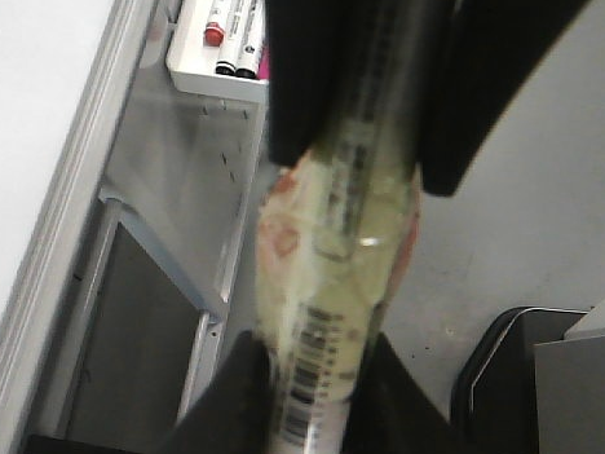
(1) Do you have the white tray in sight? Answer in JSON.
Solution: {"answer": true}
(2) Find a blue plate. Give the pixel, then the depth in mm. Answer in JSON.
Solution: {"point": null, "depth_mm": null}
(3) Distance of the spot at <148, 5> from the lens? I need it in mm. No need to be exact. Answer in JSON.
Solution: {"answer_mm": 304}
